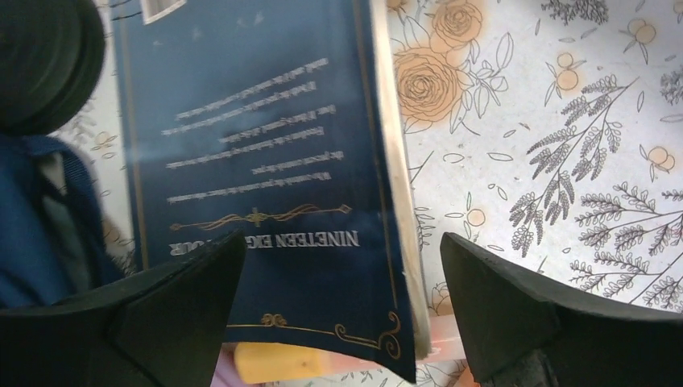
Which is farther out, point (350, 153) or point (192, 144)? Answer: point (192, 144)
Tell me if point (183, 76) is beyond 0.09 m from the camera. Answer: Yes
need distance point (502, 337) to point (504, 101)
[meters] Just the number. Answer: 0.137
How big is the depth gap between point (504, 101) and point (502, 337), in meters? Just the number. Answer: 0.095
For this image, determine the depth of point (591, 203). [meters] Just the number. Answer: 0.178
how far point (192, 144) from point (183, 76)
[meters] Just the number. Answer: 0.035
